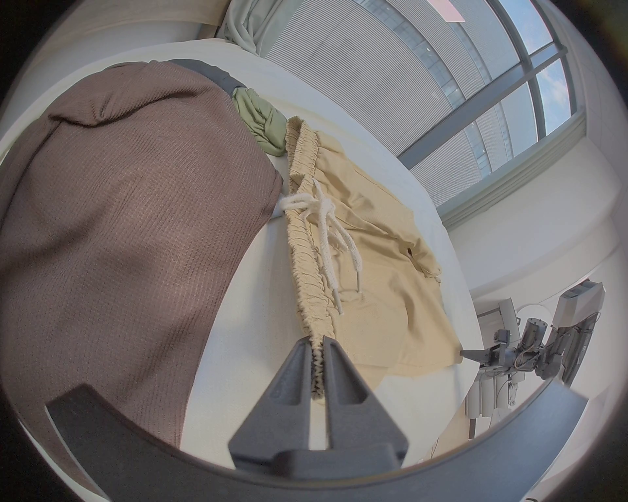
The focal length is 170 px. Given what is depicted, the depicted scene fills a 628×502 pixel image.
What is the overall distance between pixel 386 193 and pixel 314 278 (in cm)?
38.7

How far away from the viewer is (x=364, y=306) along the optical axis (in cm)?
17.7

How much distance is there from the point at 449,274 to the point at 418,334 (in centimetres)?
51.2

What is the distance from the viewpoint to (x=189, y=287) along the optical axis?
0.092 m

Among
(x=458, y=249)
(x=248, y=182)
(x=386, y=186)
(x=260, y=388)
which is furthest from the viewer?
(x=458, y=249)

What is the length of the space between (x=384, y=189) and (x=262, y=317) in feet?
1.389

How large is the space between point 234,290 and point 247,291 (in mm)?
11

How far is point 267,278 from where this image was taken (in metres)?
0.148

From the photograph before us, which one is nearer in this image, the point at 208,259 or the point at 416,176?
the point at 208,259

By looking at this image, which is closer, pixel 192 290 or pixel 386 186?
pixel 192 290

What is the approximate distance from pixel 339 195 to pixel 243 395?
0.214 metres

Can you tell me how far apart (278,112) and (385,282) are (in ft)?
0.971

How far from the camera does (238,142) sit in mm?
144

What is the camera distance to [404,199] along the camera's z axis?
541mm

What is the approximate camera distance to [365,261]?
0.684ft

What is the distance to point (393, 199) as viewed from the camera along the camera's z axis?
1.392 feet

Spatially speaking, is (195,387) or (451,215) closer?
(195,387)

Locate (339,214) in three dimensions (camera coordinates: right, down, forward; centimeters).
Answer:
(2.9, -4.3, 19.1)

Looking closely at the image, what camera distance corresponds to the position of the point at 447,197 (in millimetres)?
1482

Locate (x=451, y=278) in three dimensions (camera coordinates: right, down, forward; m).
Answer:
(0.547, 0.109, 0.555)

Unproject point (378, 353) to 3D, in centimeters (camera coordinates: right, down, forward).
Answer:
(7.1, 11.3, 16.3)

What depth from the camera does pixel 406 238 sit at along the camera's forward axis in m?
0.250

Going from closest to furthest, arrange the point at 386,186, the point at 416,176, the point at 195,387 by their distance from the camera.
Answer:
the point at 195,387 < the point at 386,186 < the point at 416,176
